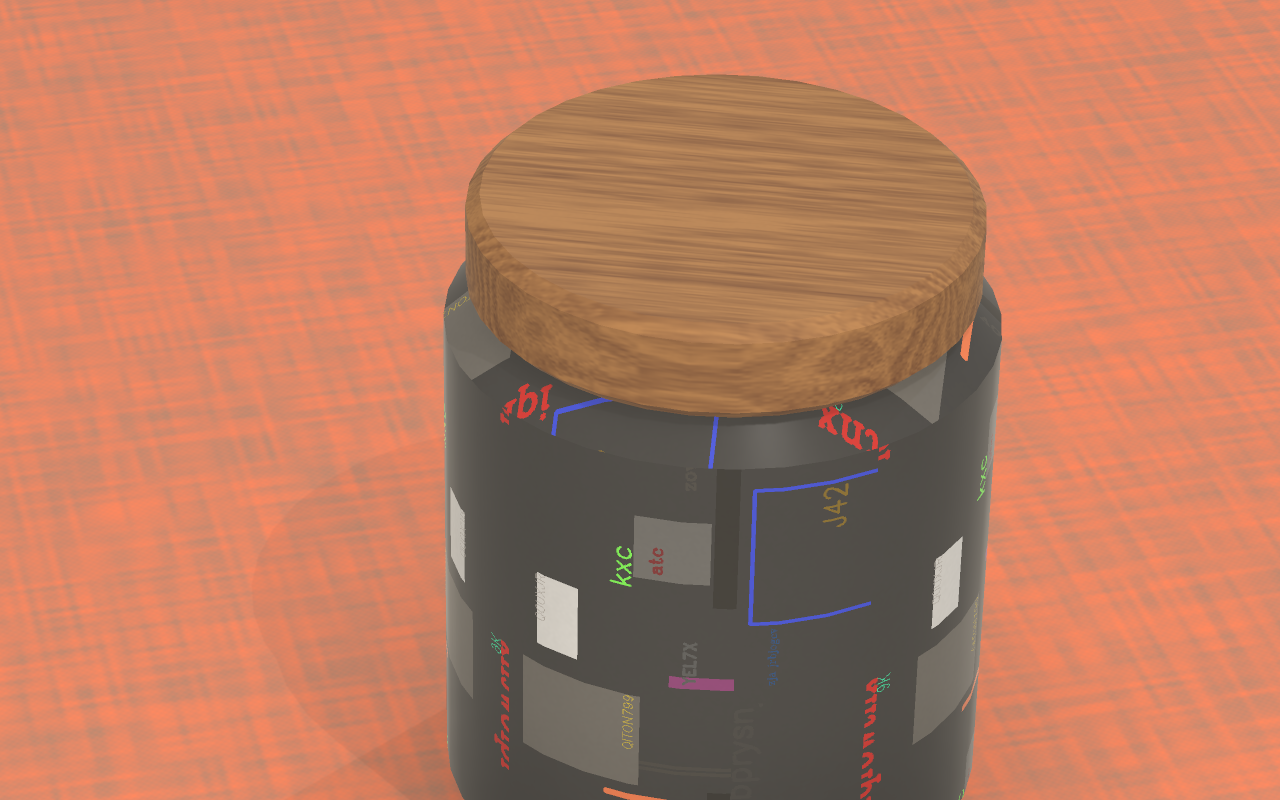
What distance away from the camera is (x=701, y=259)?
0.62 meters

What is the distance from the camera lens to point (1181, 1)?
0.91 metres

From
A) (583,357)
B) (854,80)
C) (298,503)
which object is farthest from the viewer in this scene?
(854,80)

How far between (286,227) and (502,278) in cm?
21.1

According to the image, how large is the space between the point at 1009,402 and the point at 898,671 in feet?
0.47

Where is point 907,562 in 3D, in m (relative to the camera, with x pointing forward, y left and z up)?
(0.633, -0.037, -0.023)

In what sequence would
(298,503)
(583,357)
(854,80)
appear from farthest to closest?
(854,80), (298,503), (583,357)

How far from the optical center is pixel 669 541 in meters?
0.62

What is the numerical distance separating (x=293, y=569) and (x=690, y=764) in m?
0.12

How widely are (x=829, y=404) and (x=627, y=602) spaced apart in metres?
0.04

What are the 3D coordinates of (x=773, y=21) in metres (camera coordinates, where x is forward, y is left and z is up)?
(0.895, -0.026, 0.075)

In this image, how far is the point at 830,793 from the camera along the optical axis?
64.7cm

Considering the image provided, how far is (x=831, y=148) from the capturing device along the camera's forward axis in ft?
2.12

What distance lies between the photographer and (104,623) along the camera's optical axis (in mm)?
721

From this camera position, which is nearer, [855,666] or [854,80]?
[855,666]

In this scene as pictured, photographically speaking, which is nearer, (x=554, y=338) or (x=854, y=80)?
(x=554, y=338)

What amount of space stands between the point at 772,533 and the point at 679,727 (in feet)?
0.12

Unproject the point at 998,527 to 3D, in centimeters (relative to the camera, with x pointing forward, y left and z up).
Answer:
(74.8, -5.9, -2.1)

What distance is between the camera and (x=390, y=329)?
796mm

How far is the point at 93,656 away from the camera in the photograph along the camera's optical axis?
713mm

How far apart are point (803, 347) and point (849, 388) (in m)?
0.01

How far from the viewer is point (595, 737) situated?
0.64 meters
